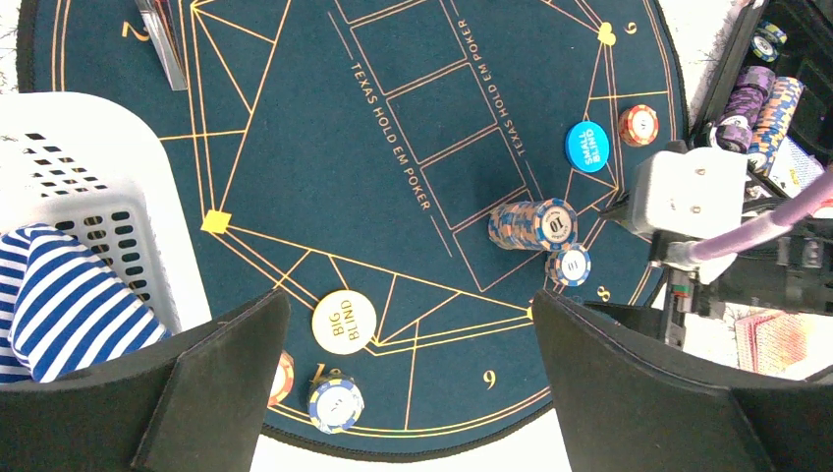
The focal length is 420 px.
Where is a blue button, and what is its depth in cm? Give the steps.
Location: (588, 143)
Edges: (587, 121), (587, 172)
Apparent span = 172 - 121 = 51 px
Actual span ~ 5.0 cm
Depth = focal length * actual span / apparent span = 420 * 5.0 / 51 = 41.2 cm
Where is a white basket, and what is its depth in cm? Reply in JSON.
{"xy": [84, 167], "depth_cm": 23.6}
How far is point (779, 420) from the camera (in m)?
0.050
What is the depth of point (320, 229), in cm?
33.3
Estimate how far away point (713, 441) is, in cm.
6.1
